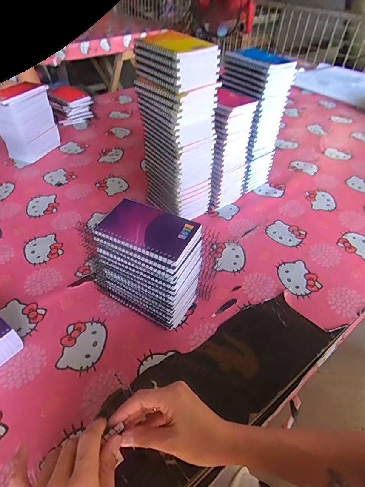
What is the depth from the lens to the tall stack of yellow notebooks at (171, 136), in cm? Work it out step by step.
Edge pixels: (175, 32), (175, 215)
True size parallel to the image plane: about 37.4 cm
Size in the image = 215 - 32 = 183 px
Focal length: about 300 px
Distance = focal length * true size / size in the image = 300 * 37.4 / 183 = 61.3 cm
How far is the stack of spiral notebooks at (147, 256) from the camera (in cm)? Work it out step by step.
Edge pixels: (148, 205), (149, 319)
True size parallel to the image plane: about 18.3 cm
Size in the image = sqrt((149 - 148)^2 + (319 - 205)^2) = 114 px
Distance = focal length * true size / size in the image = 300 * 18.3 / 114 = 48.2 cm
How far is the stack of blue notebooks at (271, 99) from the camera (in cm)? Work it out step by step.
Edge pixels: (279, 55), (243, 193)
True size parallel to the image plane: about 34.1 cm
Size in the image = sqrt((279 - 243)^2 + (193 - 55)^2) = 143 px
Distance = focal length * true size / size in the image = 300 * 34.1 / 143 = 71.5 cm
